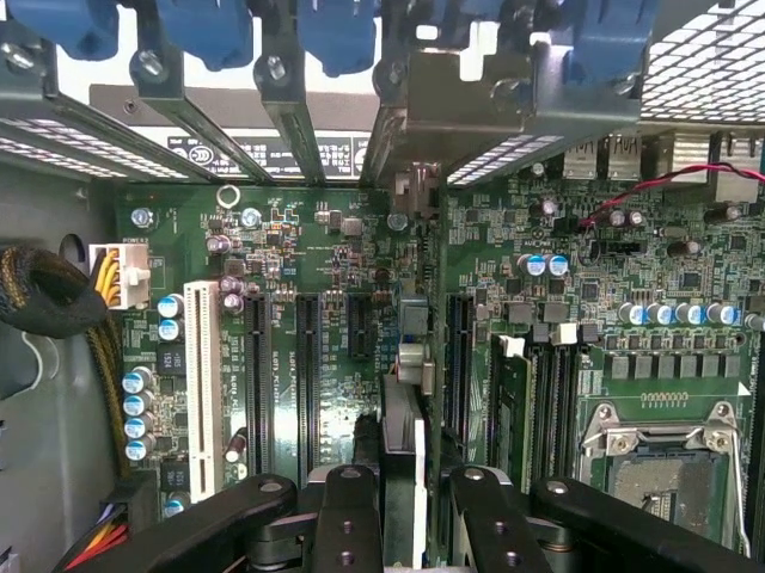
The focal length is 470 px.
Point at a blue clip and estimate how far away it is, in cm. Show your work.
Location: (341, 29)
Edges: (300, 38), (375, 38)
Size in pixels = 375 − 300 = 75 px
True size ≈ 1.2 cm
Distance from the camera = focal length × true size ÷ size in pixels = 470 × 1.2 ÷ 75 = 7.5 cm
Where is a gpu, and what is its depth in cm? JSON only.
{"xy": [403, 431], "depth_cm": 13.3}
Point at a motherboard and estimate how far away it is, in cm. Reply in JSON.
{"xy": [300, 239], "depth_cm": 18.9}
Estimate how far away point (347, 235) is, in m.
0.190
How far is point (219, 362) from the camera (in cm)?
18.8
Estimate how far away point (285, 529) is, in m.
0.092
